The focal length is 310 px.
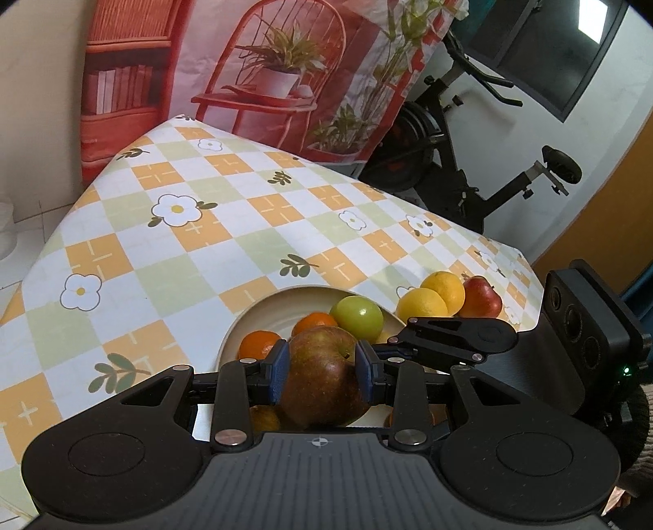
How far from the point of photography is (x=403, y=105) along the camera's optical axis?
49.56 inches

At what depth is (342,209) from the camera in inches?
17.01

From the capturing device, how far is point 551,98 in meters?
1.019

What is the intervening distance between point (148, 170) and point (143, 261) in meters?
0.153

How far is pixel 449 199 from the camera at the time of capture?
1299 mm

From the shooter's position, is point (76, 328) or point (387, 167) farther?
point (387, 167)

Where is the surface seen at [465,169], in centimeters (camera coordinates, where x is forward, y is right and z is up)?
(140.8, 75.9, 56.2)

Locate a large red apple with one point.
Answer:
(320, 377)

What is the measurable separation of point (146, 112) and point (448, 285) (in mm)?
686

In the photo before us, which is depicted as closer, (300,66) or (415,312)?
(415,312)

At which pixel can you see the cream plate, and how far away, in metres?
(261, 310), 0.233 metres

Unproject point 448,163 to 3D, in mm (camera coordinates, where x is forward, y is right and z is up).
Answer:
(1237, 581, 514)

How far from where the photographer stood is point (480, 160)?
1.340m

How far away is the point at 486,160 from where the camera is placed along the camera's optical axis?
1.317 m

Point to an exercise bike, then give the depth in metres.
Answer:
(443,189), 1.318 metres

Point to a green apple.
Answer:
(359, 316)

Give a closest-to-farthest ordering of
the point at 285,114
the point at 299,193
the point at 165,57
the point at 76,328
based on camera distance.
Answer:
1. the point at 76,328
2. the point at 299,193
3. the point at 165,57
4. the point at 285,114

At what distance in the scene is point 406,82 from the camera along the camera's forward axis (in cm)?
107.9

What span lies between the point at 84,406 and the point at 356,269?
302 millimetres

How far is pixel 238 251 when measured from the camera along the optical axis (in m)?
0.294

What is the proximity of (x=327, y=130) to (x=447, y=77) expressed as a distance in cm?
65.8

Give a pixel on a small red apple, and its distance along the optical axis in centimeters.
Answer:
(482,298), 33.7 centimeters

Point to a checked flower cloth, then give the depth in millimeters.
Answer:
(204, 245), 281 millimeters
